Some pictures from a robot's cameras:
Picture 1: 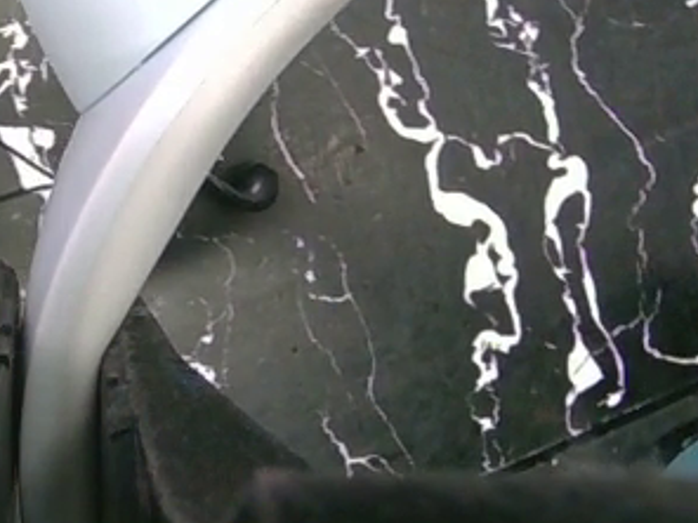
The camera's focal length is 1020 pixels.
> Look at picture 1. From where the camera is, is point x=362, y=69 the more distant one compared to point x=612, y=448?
no
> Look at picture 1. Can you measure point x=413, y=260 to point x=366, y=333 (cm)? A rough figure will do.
3
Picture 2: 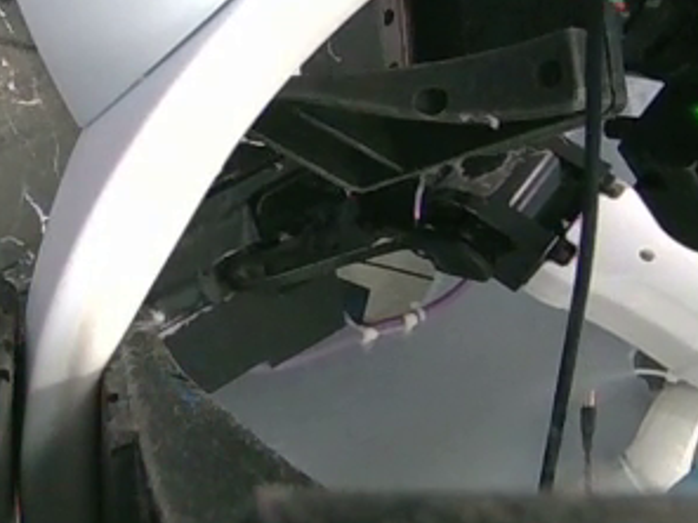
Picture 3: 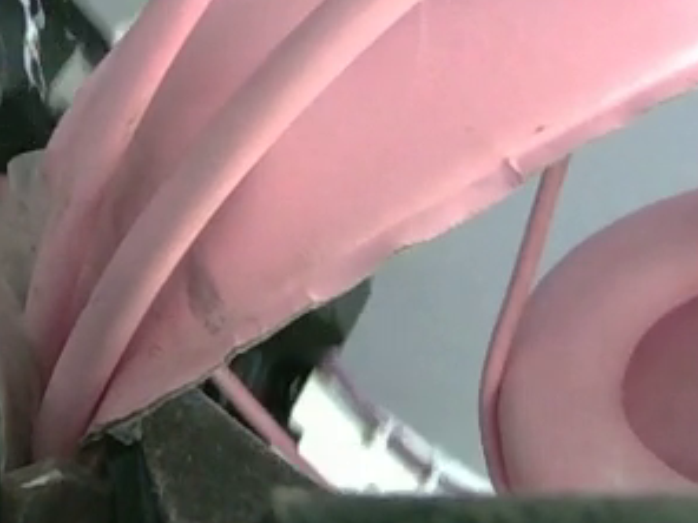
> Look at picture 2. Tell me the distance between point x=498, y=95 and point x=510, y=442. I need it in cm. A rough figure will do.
58
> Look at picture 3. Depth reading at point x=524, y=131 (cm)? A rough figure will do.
10
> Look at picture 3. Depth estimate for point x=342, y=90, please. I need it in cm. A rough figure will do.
10
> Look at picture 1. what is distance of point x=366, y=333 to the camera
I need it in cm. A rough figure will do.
40
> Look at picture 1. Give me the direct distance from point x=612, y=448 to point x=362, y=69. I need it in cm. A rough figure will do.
19
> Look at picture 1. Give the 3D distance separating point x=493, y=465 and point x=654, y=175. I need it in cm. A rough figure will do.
13
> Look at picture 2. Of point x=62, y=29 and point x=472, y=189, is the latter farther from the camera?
yes
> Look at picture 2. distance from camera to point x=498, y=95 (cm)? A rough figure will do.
30
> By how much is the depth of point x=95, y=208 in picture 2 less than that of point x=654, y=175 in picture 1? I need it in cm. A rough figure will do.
34
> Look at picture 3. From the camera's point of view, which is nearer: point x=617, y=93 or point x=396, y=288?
point x=617, y=93
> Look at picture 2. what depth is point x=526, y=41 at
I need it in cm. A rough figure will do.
29
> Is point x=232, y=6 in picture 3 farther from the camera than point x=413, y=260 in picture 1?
no
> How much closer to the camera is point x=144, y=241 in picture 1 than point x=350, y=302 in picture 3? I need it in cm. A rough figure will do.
33
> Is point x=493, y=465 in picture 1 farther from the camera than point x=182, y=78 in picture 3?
yes
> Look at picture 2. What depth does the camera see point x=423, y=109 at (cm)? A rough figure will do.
31
